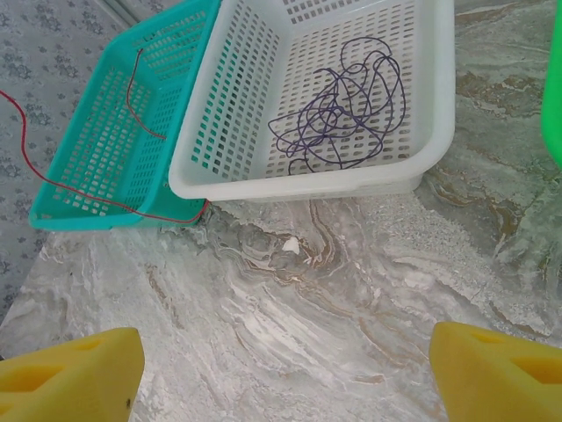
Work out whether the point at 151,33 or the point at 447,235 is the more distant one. point at 151,33
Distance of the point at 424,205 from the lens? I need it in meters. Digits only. 0.316
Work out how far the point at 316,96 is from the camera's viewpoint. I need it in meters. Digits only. 0.432
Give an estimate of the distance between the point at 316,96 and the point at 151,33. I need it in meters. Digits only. 0.315
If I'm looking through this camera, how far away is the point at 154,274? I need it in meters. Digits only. 0.458
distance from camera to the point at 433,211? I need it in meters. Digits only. 0.309
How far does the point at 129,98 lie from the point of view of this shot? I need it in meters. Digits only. 0.597
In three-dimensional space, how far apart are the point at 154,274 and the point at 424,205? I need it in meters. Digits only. 0.347
